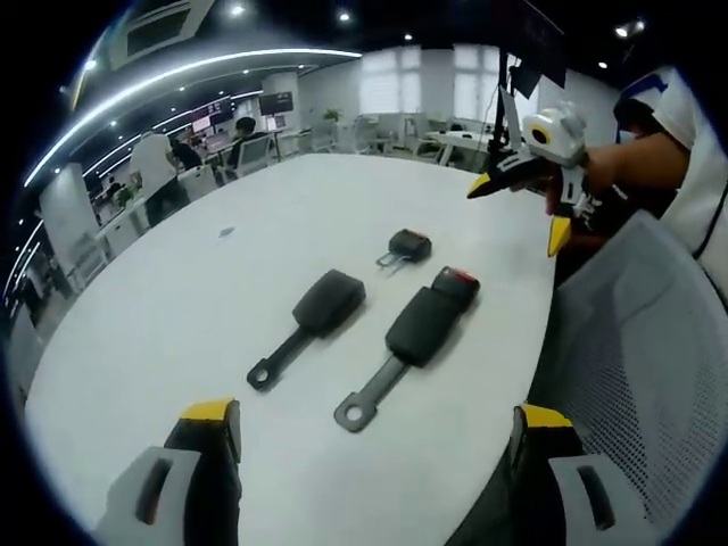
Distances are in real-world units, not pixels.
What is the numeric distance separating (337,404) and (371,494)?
0.082m

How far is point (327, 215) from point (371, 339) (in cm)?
28.9

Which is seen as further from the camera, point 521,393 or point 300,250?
point 300,250

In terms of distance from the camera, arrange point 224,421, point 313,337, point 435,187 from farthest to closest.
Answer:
1. point 435,187
2. point 313,337
3. point 224,421

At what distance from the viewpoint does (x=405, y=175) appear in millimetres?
603

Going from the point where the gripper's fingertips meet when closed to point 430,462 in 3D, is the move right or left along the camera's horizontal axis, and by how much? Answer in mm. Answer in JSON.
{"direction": "right", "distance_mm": 40}

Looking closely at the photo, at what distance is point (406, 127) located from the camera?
3172 millimetres

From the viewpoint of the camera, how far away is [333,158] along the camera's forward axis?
80.3 cm

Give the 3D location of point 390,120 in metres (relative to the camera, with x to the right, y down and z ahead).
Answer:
(0.283, -2.790, 3.255)

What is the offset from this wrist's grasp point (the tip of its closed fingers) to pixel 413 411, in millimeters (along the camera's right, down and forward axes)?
(29, 42, 63)

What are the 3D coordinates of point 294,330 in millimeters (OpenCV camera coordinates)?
(-84, 44, 244)

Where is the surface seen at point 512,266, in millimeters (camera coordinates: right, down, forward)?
(204, -33, 311)

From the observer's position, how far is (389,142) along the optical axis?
3264mm

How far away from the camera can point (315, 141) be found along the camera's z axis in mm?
3447

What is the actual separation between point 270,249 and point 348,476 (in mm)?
333

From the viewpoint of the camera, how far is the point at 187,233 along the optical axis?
44.4 centimetres

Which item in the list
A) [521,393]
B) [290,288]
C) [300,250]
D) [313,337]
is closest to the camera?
[521,393]

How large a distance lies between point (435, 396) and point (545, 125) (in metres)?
0.338

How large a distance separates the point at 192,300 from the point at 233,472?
30.4 cm

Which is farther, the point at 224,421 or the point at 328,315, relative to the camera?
the point at 328,315

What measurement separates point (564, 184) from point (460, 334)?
0.810ft

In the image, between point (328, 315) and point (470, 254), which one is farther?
point (470, 254)

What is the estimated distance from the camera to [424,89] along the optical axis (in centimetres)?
295.3

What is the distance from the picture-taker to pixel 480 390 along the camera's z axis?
18.7cm

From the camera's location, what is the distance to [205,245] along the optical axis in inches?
15.31

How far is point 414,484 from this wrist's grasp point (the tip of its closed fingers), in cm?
9.1

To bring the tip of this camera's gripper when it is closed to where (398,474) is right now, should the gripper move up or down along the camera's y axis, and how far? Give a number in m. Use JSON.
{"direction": "down", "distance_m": 0.079}
